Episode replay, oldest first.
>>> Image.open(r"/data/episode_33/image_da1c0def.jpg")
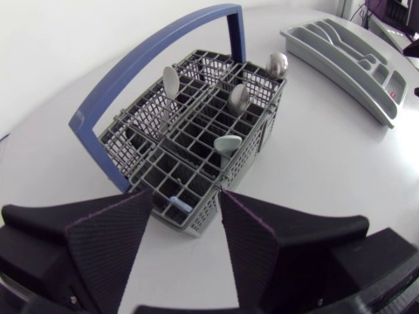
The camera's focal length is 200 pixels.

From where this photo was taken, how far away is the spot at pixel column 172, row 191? 0.173 m
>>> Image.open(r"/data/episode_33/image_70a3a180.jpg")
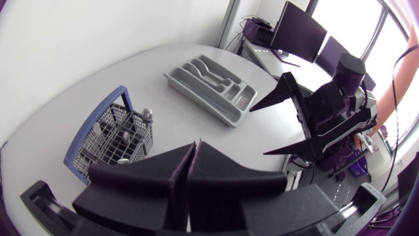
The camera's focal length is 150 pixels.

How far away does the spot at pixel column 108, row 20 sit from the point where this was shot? 0.475 m
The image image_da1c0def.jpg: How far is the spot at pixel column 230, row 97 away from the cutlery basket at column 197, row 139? 0.055 m
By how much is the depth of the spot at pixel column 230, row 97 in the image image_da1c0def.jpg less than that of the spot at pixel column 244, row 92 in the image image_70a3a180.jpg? 0.517 m
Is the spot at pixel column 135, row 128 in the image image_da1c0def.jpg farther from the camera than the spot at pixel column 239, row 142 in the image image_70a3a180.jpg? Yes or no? no
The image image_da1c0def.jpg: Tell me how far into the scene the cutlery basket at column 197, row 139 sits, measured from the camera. 0.191 m
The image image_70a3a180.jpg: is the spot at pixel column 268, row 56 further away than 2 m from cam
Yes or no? no
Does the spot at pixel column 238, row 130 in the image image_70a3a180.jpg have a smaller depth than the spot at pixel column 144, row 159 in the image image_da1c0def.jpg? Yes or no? no
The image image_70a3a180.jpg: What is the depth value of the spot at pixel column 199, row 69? 0.733 m
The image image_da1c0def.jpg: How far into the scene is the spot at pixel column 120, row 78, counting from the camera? 0.108 m
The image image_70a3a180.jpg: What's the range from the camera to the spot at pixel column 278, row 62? 1.161 m
